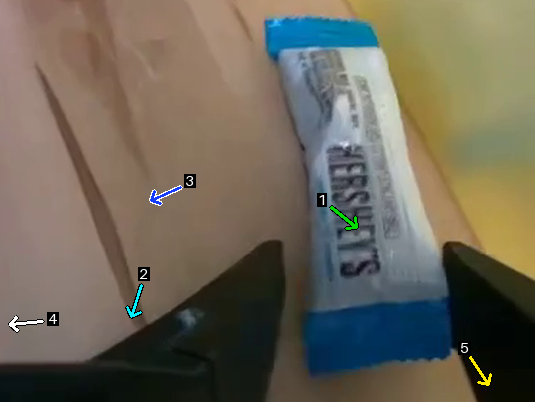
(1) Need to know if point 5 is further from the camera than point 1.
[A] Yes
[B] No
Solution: B
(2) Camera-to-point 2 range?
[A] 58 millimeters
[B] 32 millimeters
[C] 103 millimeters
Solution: C
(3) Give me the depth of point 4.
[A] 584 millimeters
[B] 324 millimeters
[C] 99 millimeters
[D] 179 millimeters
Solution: C
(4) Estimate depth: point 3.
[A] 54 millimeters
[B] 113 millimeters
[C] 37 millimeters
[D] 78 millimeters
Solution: B
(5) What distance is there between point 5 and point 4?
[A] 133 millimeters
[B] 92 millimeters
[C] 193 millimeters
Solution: B
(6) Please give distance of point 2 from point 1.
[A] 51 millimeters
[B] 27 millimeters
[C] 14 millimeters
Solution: A
